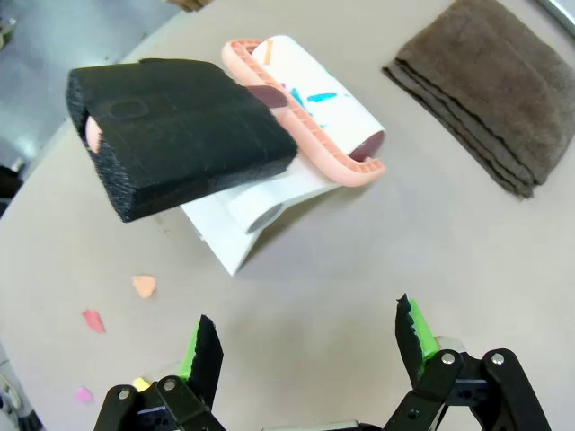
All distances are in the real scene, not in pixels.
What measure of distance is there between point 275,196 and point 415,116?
0.156m

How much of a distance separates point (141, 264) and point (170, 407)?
19.7 centimetres

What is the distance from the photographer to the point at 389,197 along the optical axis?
234mm

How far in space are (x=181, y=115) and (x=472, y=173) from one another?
0.705 ft

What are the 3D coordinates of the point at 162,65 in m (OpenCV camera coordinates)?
(-0.063, -0.079, 0.132)

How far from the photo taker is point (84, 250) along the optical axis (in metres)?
0.264

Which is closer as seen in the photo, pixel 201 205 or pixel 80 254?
pixel 201 205

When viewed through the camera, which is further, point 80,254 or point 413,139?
point 80,254

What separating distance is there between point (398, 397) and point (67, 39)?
139.1 cm

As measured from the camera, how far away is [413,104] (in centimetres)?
23.8

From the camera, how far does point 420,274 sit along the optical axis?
226 mm

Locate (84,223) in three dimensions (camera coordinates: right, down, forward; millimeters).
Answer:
(-199, -9, 266)

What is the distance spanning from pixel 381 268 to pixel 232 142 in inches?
6.00

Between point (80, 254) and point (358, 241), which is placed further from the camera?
point (80, 254)

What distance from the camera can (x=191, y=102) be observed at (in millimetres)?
125

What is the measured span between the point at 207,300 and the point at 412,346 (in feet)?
0.578

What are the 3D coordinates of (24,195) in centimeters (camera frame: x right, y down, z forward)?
(-31.1, -4.3, 28.2)

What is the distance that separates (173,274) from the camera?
0.819ft

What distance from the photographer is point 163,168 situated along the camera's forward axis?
100 millimetres

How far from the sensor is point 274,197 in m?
0.151

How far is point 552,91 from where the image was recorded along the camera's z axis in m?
0.211
